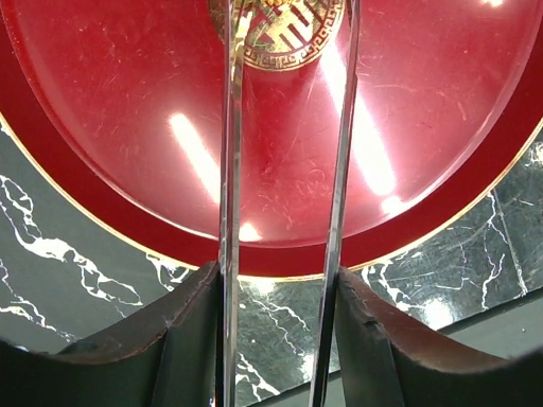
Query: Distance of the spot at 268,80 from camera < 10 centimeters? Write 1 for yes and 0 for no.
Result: 0
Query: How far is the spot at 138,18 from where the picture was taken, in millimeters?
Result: 219 millimeters
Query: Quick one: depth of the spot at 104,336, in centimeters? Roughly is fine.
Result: 8 centimeters
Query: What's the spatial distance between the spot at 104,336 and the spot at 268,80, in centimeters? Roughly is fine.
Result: 18 centimeters
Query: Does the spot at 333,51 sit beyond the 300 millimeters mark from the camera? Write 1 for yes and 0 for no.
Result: 0
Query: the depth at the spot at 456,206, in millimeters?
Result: 231 millimeters
